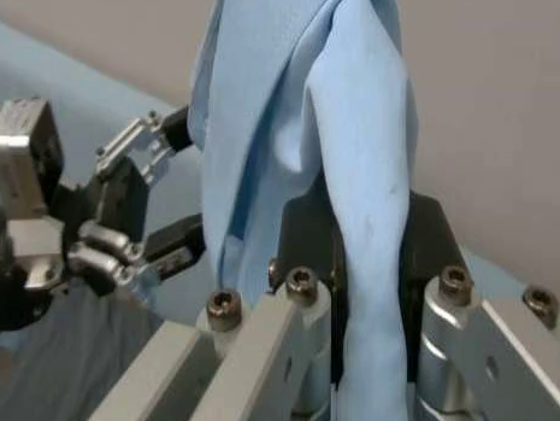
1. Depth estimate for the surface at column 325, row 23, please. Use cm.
12.1 cm.
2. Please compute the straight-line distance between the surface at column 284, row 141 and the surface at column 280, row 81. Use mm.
16 mm.
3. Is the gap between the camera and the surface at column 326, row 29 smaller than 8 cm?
Nope.
